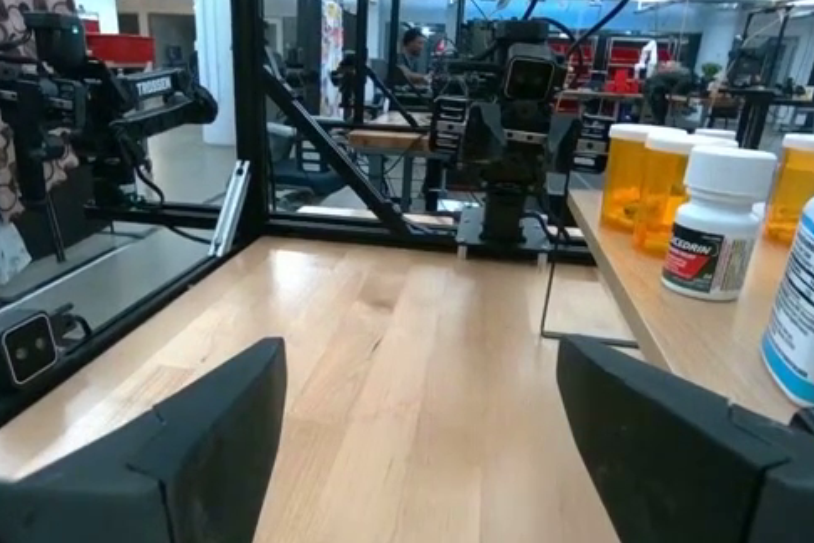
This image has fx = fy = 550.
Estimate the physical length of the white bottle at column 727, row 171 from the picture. 2.7 inches
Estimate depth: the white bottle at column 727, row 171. 9.2 inches
